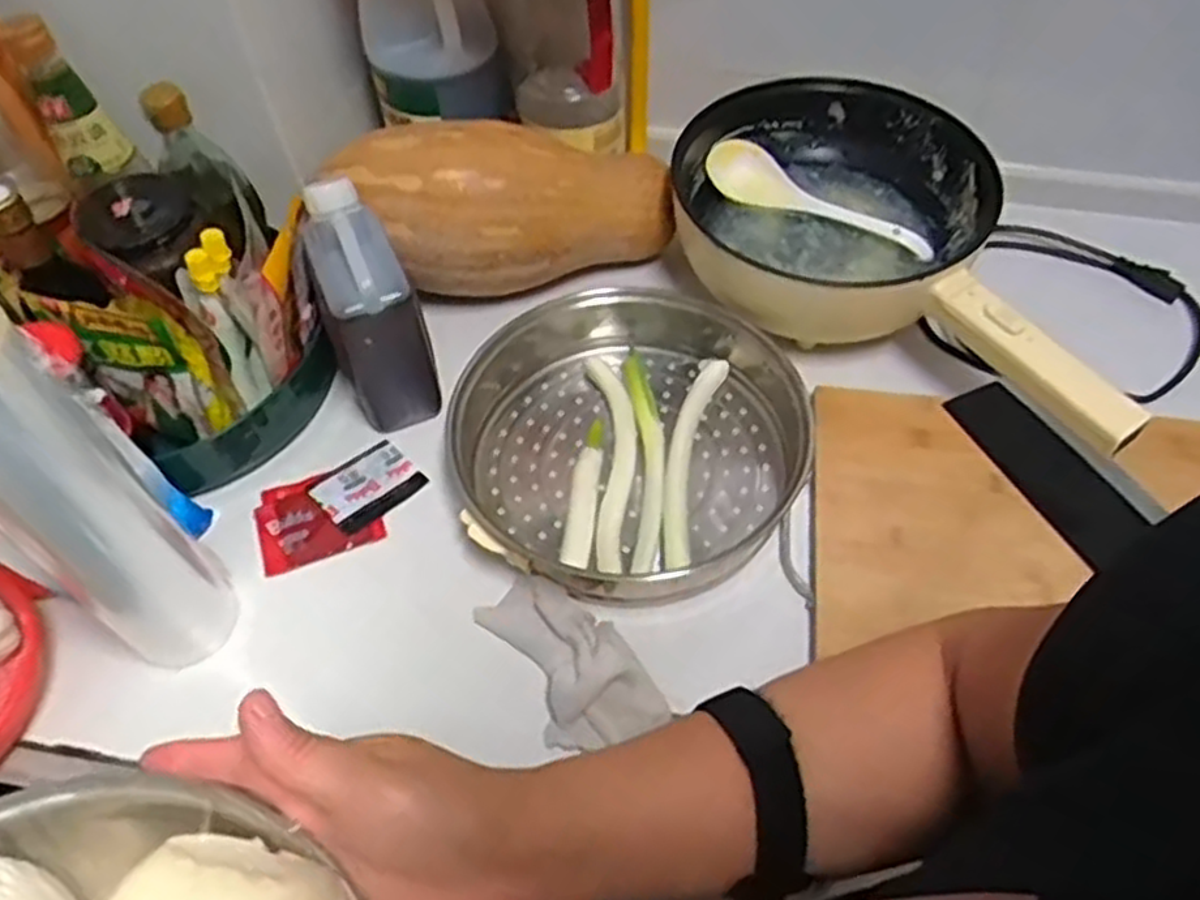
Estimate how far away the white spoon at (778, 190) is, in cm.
80.7
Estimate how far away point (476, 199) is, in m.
0.720
